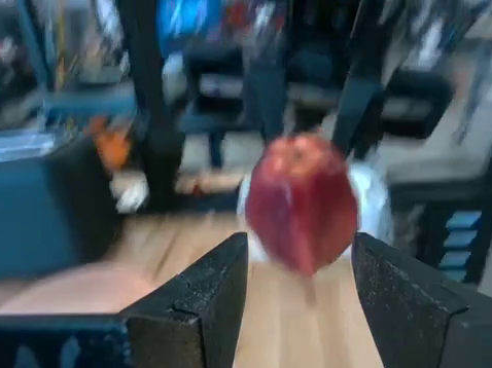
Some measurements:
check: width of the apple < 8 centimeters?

Yes.

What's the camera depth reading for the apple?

The depth is 15 centimeters.

